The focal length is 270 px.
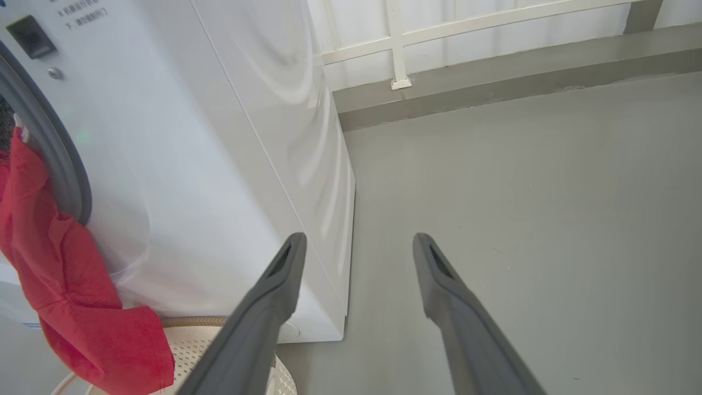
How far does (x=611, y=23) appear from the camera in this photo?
37.62 inches

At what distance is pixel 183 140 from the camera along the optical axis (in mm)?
194

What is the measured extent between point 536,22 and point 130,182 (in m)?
1.375

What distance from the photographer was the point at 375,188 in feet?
2.492

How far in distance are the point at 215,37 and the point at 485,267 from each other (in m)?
0.521

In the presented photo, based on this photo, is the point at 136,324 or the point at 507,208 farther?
the point at 507,208

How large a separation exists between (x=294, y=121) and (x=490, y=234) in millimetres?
447

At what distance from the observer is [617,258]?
0.454 meters

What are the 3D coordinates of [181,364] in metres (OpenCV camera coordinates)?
(-0.294, 0.247, 0.456)

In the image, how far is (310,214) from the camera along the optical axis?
0.363m

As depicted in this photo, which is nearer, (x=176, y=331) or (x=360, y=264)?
(x=176, y=331)

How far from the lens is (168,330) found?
0.405 meters

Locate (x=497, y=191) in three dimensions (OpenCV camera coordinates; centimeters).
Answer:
(34.9, -7.2, 64.0)

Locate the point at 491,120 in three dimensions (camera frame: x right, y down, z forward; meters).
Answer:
(0.457, -0.328, 0.871)

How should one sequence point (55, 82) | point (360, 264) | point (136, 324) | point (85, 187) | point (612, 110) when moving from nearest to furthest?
point (55, 82) → point (85, 187) → point (136, 324) → point (360, 264) → point (612, 110)

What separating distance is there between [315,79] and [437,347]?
0.508 meters

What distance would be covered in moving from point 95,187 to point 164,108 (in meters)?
0.153

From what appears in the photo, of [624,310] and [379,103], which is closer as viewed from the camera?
[624,310]

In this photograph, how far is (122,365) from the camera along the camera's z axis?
1.071ft

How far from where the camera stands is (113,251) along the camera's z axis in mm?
321

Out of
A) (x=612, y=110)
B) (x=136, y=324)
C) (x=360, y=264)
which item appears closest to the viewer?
(x=136, y=324)

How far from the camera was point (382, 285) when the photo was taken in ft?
1.742

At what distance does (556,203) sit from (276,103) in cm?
59.8
